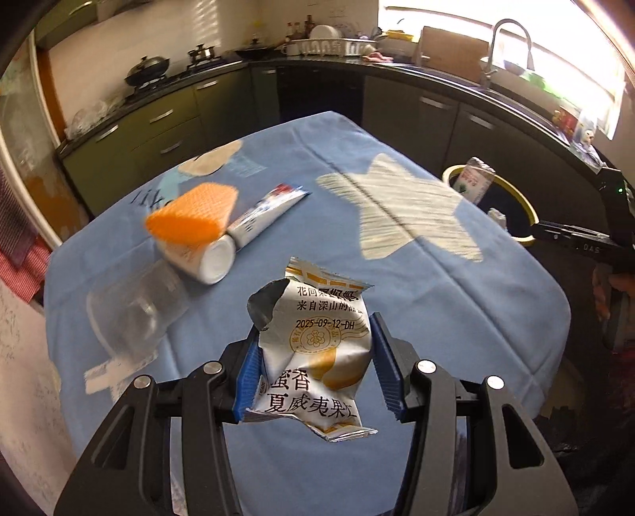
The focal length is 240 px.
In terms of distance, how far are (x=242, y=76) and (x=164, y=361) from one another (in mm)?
1606

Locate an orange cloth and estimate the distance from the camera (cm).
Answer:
(190, 214), 16.9 cm

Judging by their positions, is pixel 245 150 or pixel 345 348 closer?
pixel 345 348

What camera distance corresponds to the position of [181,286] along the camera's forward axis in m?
0.18

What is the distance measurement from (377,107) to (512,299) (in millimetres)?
893

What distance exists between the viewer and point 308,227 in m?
0.26

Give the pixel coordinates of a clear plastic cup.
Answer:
(131, 313)

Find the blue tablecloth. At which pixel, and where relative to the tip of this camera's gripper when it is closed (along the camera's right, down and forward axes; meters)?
[436, 297], offset (0.113, -0.002, 0.073)

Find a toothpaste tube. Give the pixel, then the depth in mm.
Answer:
(257, 216), 238 mm

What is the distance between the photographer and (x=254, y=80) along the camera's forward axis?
1.18 metres

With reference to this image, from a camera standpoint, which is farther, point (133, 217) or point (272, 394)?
point (133, 217)

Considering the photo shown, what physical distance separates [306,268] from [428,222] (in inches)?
8.30

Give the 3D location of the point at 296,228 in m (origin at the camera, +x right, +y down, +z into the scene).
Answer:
(-0.019, -0.037, 0.263)

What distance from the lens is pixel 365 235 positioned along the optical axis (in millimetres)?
253

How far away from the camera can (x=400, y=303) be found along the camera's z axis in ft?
0.67

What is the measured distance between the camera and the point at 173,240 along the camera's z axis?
0.564 ft

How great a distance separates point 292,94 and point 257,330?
1347 millimetres

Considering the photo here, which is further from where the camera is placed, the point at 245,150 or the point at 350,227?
the point at 245,150

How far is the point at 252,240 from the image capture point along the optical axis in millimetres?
255

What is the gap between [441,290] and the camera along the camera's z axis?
0.21 meters

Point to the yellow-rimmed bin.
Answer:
(526, 237)

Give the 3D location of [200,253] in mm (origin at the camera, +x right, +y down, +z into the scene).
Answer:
(-96, -7, 191)
